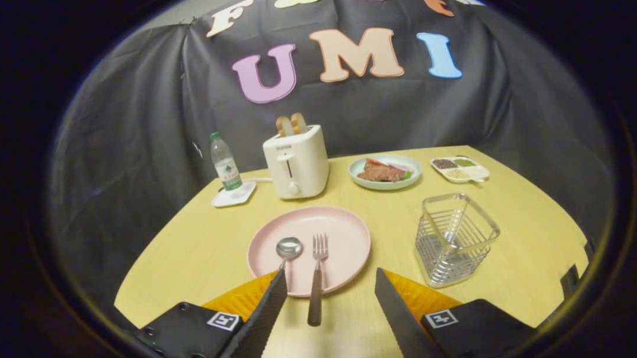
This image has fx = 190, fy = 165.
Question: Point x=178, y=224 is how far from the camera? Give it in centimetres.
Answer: 46.8 centimetres

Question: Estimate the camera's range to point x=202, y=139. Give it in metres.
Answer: 0.848 metres

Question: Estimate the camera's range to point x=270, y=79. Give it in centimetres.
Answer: 70.4 centimetres

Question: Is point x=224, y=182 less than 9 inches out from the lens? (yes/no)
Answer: no

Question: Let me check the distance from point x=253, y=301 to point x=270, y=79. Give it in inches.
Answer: 33.8 inches

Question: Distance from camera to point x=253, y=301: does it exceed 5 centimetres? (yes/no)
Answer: yes

